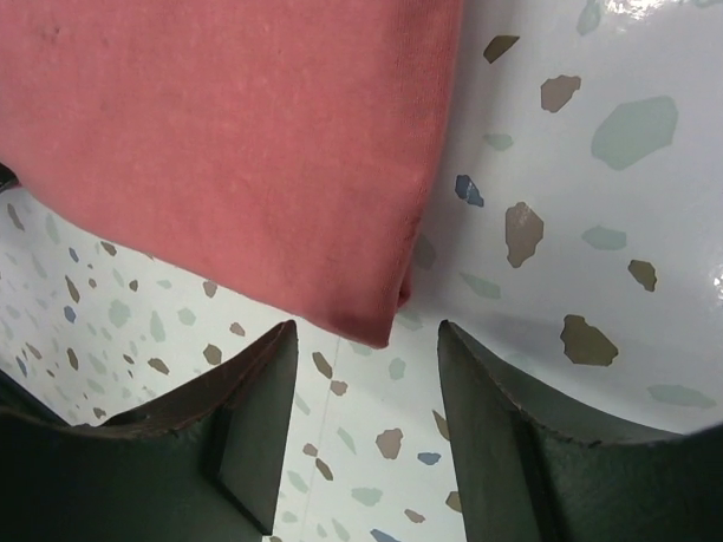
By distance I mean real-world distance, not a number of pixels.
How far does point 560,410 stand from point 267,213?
120 mm

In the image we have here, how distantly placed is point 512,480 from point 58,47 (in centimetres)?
23.7

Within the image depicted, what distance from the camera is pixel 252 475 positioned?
0.296 feet

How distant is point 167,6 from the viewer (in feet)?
0.535

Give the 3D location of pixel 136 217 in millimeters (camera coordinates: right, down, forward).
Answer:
(-99, -23, 206)

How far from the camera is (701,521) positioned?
3.5cm

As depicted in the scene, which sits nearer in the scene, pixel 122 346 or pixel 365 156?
pixel 365 156

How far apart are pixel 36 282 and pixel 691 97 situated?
0.385m

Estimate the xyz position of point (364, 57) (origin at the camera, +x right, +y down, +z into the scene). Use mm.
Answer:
(1, -59, 128)

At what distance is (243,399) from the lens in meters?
0.086

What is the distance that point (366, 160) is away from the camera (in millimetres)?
140

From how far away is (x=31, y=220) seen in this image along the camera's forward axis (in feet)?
0.986

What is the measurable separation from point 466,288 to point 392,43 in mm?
81

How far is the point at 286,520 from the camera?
0.276 metres

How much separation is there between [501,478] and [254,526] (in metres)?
0.051

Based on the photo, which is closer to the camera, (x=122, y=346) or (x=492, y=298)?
(x=492, y=298)

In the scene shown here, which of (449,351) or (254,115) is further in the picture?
(254,115)

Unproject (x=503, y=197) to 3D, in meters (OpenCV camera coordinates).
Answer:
(0.044, -0.023, 0.142)

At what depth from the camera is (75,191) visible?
22.3cm

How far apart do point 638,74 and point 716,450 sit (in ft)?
0.362

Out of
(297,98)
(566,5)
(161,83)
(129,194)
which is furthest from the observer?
(129,194)

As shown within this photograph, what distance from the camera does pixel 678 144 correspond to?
115 mm

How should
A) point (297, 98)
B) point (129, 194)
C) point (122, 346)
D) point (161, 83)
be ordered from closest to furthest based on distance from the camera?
point (297, 98), point (161, 83), point (129, 194), point (122, 346)
